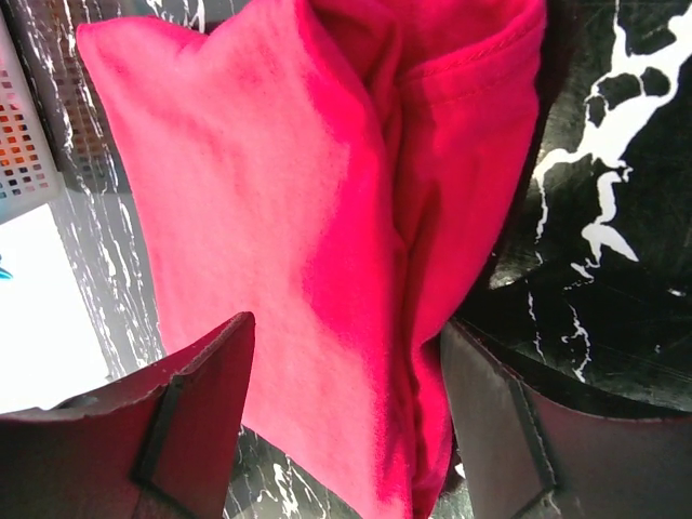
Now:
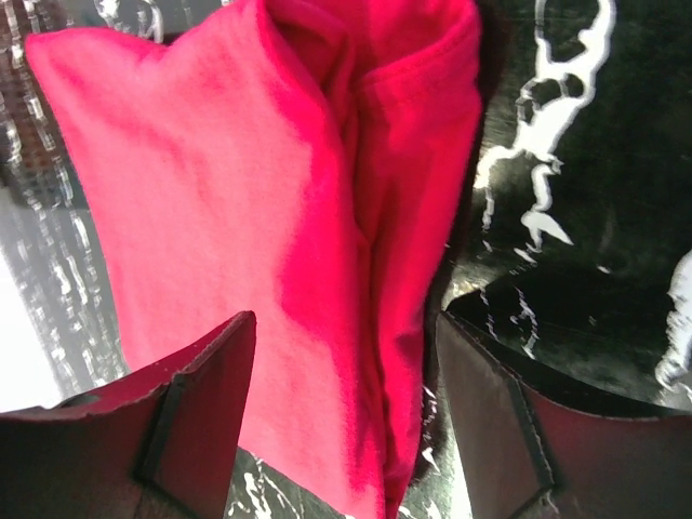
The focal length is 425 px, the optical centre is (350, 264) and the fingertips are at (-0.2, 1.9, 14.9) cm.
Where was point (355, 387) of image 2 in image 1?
[385, 400]
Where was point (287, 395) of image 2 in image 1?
[316, 397]
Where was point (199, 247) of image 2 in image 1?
[235, 241]
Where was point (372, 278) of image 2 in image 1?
[407, 286]
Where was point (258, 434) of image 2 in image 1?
[286, 432]
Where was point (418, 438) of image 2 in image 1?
[450, 451]
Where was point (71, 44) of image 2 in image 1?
[118, 34]
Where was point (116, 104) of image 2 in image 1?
[157, 94]
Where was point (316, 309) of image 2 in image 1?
[348, 314]
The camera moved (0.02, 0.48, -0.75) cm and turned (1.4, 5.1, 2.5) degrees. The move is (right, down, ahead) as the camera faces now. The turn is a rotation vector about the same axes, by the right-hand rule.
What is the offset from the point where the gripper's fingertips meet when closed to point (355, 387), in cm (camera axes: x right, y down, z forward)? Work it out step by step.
Match in image 1: (385, 400)
Lens distortion: small
Corrected for the turn = (385, 400) rotated by (-1.4, -5.1, -2.5) degrees = (353, 410)
Disparity in y = 410 - 387 = 23 px
Pixels from centre = 410 - 264 = 146 px
Depth = (focal length * move down - pixels from centre * move ahead) / disparity = (425 * 0.48 - 146 * (-0.75)) / 23 = (204 - (-109.5)) / 23 = 313.5 / 23 = 13.6 cm
Right of the camera = (x - centre x) * depth / focal length = (355 - 350) * 13.6 / 425 = 0.2 cm
Down from the camera = (y - centre y) * depth / focal length = (387 - 264) * 13.6 / 425 = 3.9 cm
From the fingertips = (right, down, depth) - fingertips = (0.2, 3.9, 13.6) - (-0.2, 1.9, 14.9) = (0.4, 2.0, -1.3) cm
If I closed now, would that point be between the fingertips? yes
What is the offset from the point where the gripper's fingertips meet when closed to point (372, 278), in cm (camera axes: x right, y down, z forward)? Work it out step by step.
Match in image 1: (407, 286)
Lens distortion: small
Corrected for the turn = (407, 286) rotated by (-1.4, -5.1, -2.5) degrees = (370, 295)
Disparity in y = 295 - 278 = 17 px
Pixels from centre = 295 - 264 = 31 px
Depth = (focal length * move down - pixels from centre * move ahead) / disparity = (425 * 0.48 - 31 * (-0.75)) / 17 = (204 - (-23.25)) / 17 = 227.25 / 17 = 13.4 cm
Right of the camera = (x - centre x) * depth / focal length = (372 - 350) * 13.4 / 425 = 0.7 cm
Down from the camera = (y - centre y) * depth / focal length = (278 - 264) * 13.4 / 425 = 0.4 cm
From the fingertips = (right, down, depth) - fingertips = (0.7, 0.4, 13.4) - (-0.2, 1.9, 14.9) = (0.9, -1.5, -1.5) cm
If I closed now, would that point be between the fingertips? no
